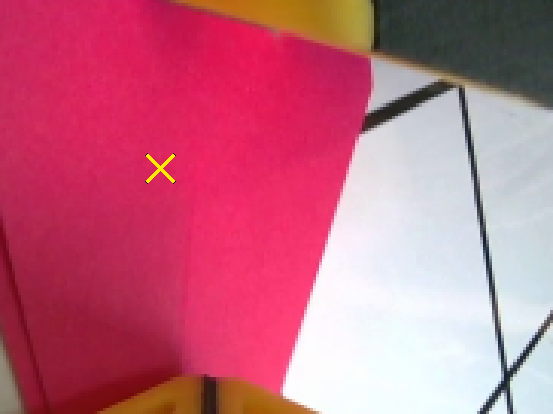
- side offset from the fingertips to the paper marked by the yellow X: 0.8cm to the left
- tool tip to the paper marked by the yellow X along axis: 1.9cm
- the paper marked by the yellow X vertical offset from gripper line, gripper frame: 3.5cm up
